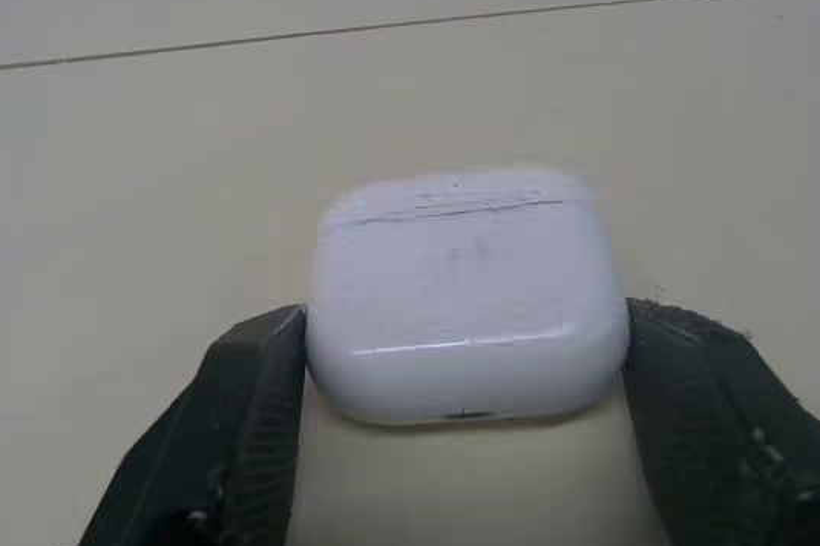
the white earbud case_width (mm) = 47
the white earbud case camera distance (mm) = 90
